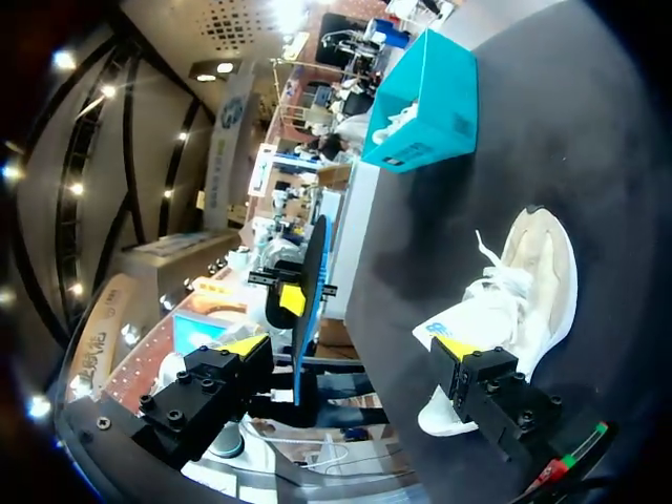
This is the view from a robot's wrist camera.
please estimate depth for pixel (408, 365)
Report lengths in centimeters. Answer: 44.4
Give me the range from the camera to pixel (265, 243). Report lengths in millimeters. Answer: 1560
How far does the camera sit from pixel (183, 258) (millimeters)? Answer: 4575
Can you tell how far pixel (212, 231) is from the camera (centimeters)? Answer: 652.5
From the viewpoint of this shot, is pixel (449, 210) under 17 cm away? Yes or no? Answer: No.
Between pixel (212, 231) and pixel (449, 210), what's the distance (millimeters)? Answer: 7927
